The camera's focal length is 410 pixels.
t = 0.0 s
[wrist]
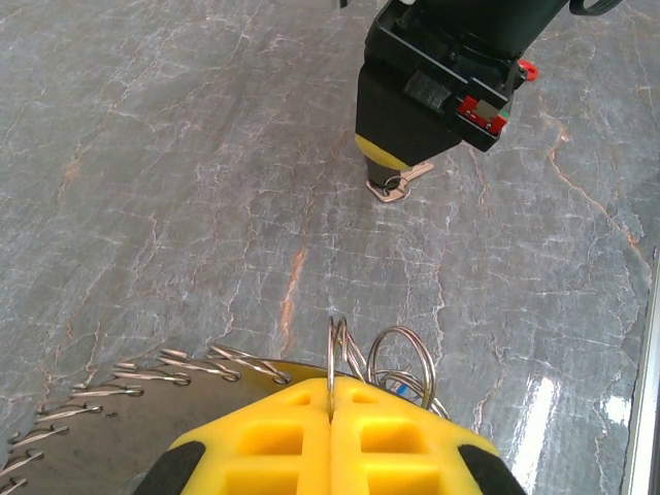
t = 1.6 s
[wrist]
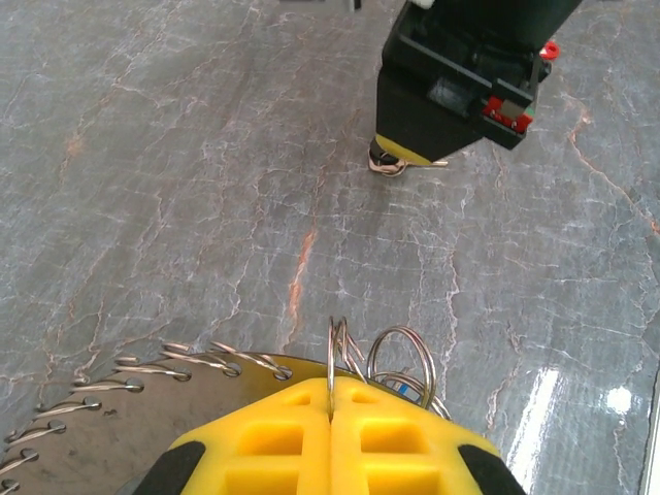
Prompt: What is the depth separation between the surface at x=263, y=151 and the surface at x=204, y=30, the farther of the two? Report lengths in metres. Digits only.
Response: 0.067

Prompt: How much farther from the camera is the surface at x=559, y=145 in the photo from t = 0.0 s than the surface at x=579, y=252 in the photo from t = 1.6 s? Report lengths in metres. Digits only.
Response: 0.069

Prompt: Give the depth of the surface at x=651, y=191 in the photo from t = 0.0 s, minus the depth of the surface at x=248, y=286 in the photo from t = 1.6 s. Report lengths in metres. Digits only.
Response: 0.069

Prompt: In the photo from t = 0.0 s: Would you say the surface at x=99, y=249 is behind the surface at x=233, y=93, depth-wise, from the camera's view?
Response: No.

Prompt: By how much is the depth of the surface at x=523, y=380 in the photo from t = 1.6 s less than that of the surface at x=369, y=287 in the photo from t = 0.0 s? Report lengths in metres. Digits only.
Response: 0.036

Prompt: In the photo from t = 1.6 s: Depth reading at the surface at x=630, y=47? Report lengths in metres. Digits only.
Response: 0.350

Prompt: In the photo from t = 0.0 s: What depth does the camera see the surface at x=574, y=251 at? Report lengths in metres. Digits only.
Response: 0.255

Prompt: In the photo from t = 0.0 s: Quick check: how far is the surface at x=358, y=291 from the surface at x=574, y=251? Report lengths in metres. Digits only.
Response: 0.143

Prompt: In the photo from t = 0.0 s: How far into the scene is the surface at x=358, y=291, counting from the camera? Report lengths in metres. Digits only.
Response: 0.232

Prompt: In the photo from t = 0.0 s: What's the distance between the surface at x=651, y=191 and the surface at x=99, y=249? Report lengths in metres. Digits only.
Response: 0.371

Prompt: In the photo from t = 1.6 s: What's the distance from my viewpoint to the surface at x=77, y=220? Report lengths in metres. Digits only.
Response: 0.233

